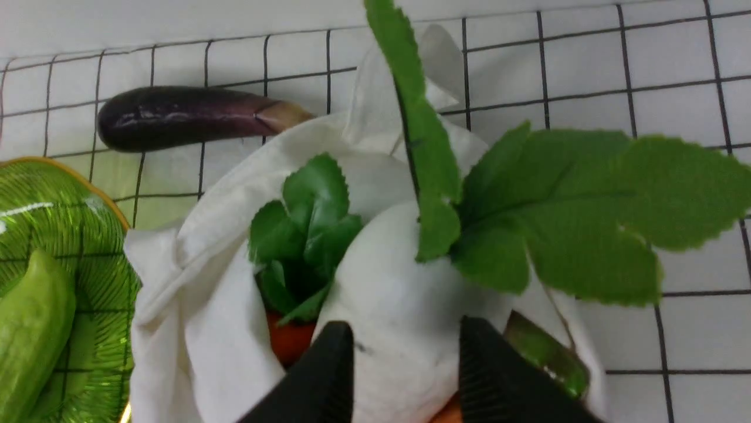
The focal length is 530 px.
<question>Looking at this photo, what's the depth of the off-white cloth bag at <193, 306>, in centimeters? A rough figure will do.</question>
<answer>The camera is 22 centimeters from the off-white cloth bag at <193, 306>.</answer>
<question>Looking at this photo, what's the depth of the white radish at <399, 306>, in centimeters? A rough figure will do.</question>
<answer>The camera is 14 centimeters from the white radish at <399, 306>.</answer>
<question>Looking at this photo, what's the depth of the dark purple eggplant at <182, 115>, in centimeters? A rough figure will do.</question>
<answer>The camera is 35 centimeters from the dark purple eggplant at <182, 115>.</answer>
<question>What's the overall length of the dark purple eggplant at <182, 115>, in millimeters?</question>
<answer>It's 136 millimeters long.</answer>
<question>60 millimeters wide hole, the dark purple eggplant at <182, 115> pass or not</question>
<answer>yes</answer>
